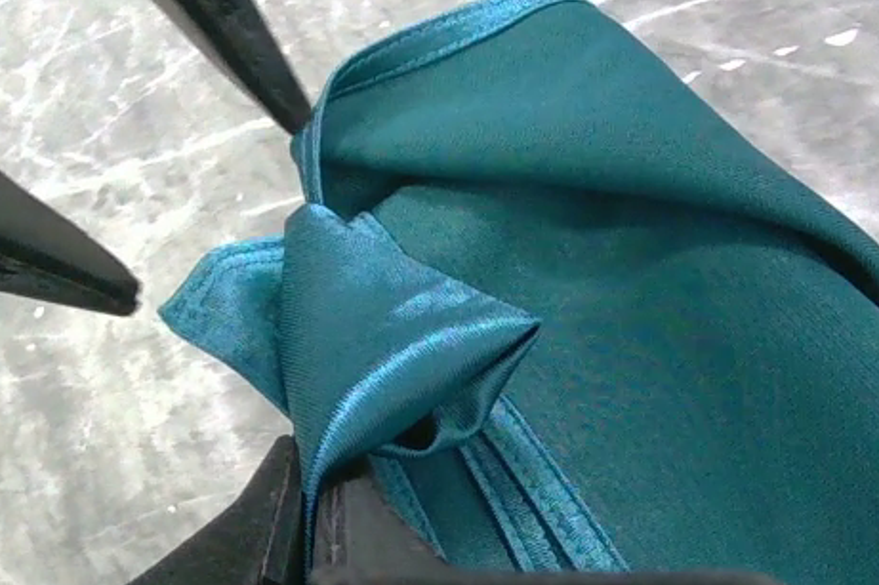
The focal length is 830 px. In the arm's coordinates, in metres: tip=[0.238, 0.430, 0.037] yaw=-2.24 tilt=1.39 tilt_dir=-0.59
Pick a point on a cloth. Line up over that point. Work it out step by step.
Cloth: pixel (563, 315)
Going straight down, the gripper lands at: (324, 458)
Gap right in the picture ≈ 0.044 m
Gap up in the picture ≈ 0.027 m
Picture right, in the arm's axes = (cos(yaw), sin(yaw)) = (cos(-2.24), sin(-2.24)) = (-0.620, -0.784)
Picture up, in the arm's axes = (-sin(yaw), cos(yaw)) = (0.784, -0.620)
Move = gap right · picture right + gap up · picture up = 0.044 · (-0.620, -0.784) + 0.027 · (0.784, -0.620) = (-0.006, -0.051) m
New position = tip + move = (0.238, 0.430) + (-0.006, -0.051) = (0.232, 0.379) m
Length of the move = √((-0.006)² + (-0.051)²) = 0.051 m
Already lined up (within 0.02 m)? 0.051 ≥ 0.02, so no
